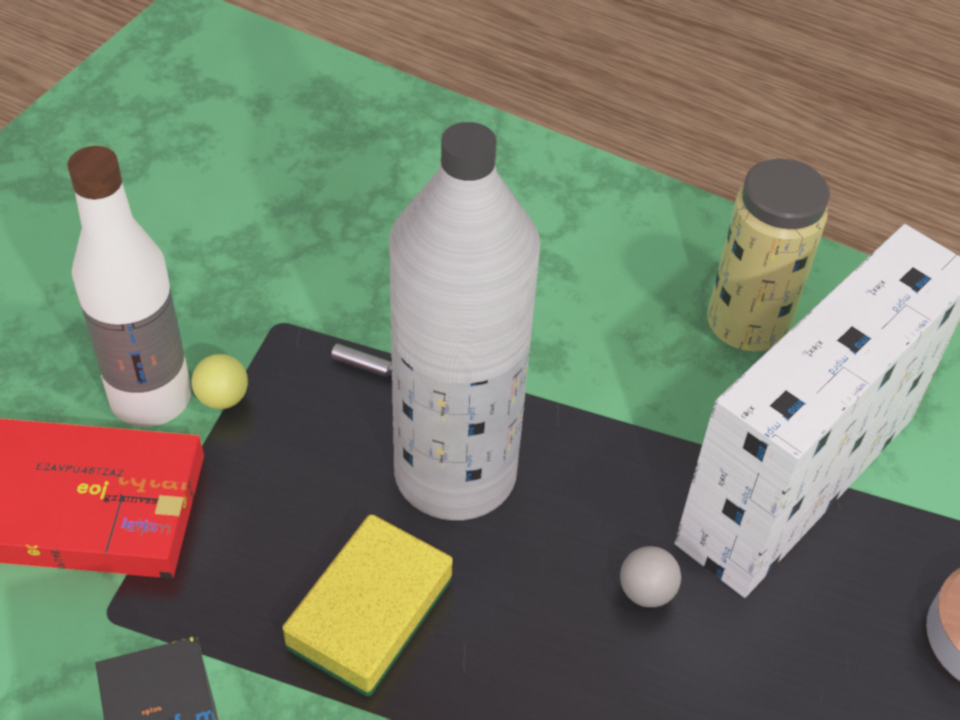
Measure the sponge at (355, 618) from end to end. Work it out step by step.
Actual size: about 10.4 cm
Endpoints: (321, 668), (413, 537)
Size in the image = sqrt((413 - 321)^2 + (668 - 537)^2) = 160 px
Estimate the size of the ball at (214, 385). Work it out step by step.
Actual size: about 3.8 cm
Endpoints: (200, 400), (238, 362)
Size in the image = sqrt((238 - 200)^2 + (400 - 362)^2) = 54 px
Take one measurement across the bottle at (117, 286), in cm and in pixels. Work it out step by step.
Actual size: about 5.8 cm
Endpoints: (79, 298), (166, 273)
Size in the image = sqrt((166 - 79)^2 + (298 - 273)^2) = 91 px
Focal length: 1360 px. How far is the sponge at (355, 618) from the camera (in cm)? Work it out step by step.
Distance from the camera = focal length * actual size / size in the image = 1360 * 10.4 / 160 = 88.4 cm
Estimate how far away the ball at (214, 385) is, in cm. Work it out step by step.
Distance from the camera = focal length * actual size / size in the image = 1360 * 3.8 / 54 = 95.7 cm
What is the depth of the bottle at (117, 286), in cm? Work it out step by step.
Distance from the camera = focal length * actual size / size in the image = 1360 * 5.8 / 91 = 86.7 cm
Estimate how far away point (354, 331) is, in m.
1.049
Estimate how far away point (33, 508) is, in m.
0.907
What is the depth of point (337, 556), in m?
0.891
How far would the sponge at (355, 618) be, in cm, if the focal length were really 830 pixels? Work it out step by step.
Distance from the camera = focal length * actual size / size in the image = 830 * 10.4 / 160 = 54.0 cm
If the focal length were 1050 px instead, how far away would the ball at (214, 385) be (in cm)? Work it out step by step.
Distance from the camera = focal length * actual size / size in the image = 1050 * 3.8 / 54 = 73.9 cm
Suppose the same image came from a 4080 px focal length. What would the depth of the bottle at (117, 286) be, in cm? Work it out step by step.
Distance from the camera = focal length * actual size / size in the image = 4080 * 5.8 / 91 = 260.0 cm
